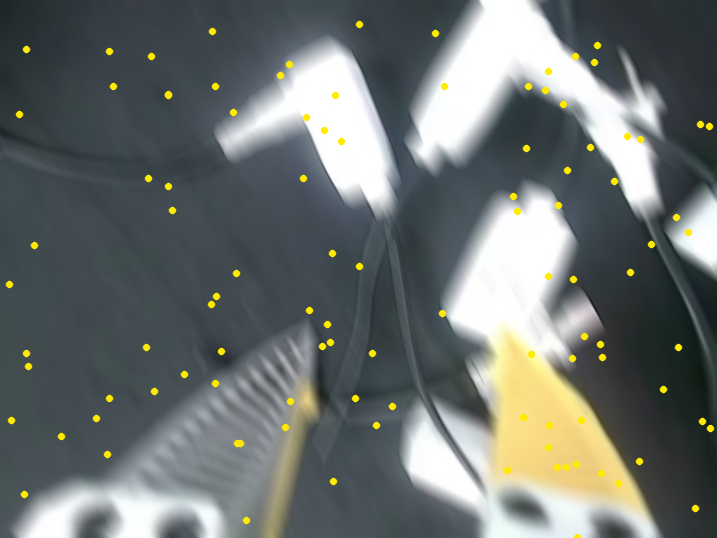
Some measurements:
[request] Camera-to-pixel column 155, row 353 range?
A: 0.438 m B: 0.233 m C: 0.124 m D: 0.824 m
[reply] B
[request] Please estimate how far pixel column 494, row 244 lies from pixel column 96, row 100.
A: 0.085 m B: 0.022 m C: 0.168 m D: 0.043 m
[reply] C
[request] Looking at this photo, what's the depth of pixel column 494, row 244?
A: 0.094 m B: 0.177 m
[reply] B
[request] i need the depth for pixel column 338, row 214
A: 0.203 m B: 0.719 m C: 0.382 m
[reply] A
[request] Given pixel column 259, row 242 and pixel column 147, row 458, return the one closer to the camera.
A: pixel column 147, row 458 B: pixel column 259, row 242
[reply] A
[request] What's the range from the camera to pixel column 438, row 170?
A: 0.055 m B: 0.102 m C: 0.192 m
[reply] C
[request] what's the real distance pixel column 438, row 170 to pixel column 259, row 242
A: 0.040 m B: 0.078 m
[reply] B
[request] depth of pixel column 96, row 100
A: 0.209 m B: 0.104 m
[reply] A
